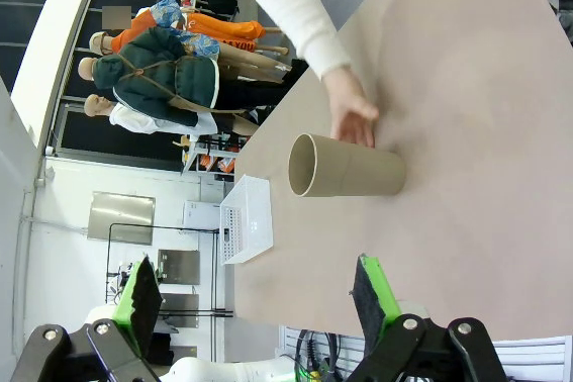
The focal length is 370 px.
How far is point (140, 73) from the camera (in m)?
2.101
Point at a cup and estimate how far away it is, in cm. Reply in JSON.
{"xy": [346, 166], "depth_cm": 46.4}
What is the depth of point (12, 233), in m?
3.110
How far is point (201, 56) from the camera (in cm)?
245.3
